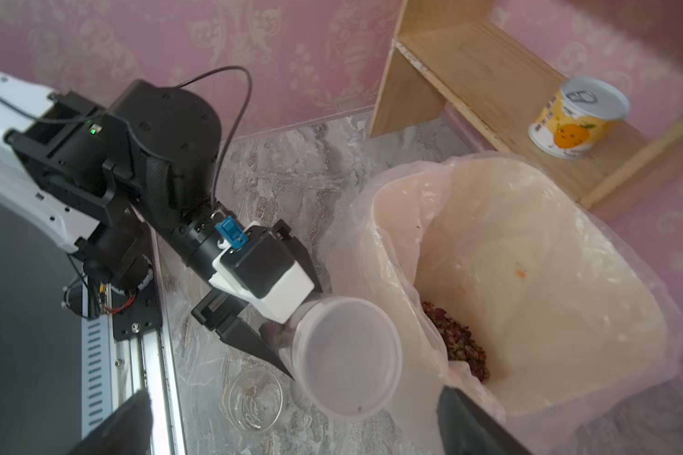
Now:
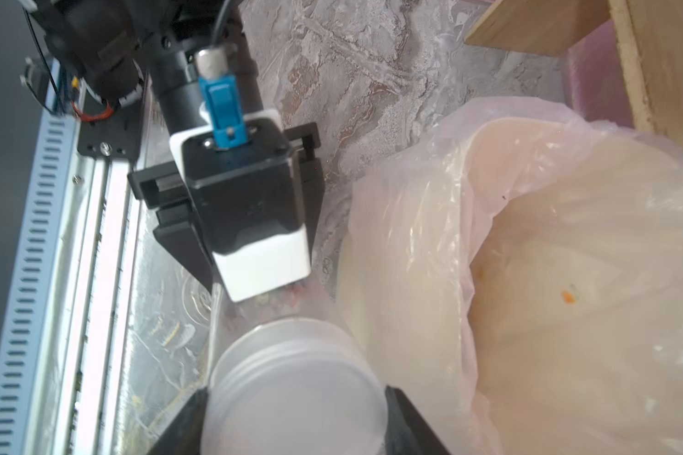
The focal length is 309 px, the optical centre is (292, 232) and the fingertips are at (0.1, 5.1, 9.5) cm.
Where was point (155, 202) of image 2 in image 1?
[212, 324]
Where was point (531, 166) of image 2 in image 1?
[425, 200]
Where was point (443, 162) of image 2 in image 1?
[363, 224]
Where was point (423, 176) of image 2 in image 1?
[357, 238]
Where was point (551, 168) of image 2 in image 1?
[437, 196]
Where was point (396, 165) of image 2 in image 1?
[340, 239]
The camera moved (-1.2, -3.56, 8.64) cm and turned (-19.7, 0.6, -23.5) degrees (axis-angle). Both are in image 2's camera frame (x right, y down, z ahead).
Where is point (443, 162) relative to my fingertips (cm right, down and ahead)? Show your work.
Same point in image 1: (363, 224)
Lens distortion: small
Without the rotation = (363, 224) rotated by (19.7, -0.6, 23.5) degrees = (383, 147)
Shift in x = 383 - 443 = -60 px
Pixels from centre = 383 - 292 = 91 px
Depth = (focal length · move right - pixels from centre · move ahead) / shift = (309 · (-1.2) - 91 · 8.64) / (-60) = (-370.8 - 786.24) / (-60) = -1157.04 / (-60) = 19.3 cm
Right of the camera ≈ 9.4 cm
Down from the camera ≈ -4.1 cm
From the fingertips = (right, down, depth) - fingertips = (9.4, -4.1, 19.3) - (0.1, 5.1, 9.5) = (9.3, -9.2, 9.8) cm
Is that point where the fingertips would close? no
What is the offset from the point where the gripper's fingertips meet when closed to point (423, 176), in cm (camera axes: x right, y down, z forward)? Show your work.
Same point in image 1: (357, 238)
Lens distortion: small
Without the rotation = (357, 238) rotated by (19.7, -0.6, 23.5) degrees = (370, 158)
Shift in x = 370 - 423 = -53 px
Pixels from centre = 370 - 292 = 78 px
Depth = (focal length · move right - pixels from centre · move ahead) / shift = (309 · (-1.2) - 78 · 8.64) / (-53) = (-370.8 - 673.92) / (-53) = -1044.72 / (-53) = 19.7 cm
Right of the camera ≈ 8.3 cm
Down from the camera ≈ -3.3 cm
From the fingertips = (right, down, depth) - fingertips = (8.3, -3.3, 19.7) - (0.1, 5.1, 9.5) = (8.2, -8.4, 10.2) cm
Is that point where the fingertips would close? no
